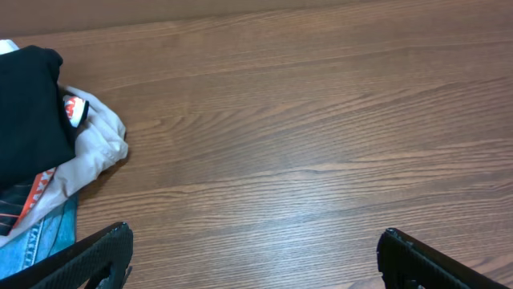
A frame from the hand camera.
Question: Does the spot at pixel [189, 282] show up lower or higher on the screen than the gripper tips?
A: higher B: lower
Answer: B

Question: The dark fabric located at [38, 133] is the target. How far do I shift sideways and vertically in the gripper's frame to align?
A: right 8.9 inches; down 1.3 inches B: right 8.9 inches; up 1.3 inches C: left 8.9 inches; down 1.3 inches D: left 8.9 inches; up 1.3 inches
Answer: C

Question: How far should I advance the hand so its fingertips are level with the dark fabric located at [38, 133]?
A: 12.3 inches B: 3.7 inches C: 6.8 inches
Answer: C

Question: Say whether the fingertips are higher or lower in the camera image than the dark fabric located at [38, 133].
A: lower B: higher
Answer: A

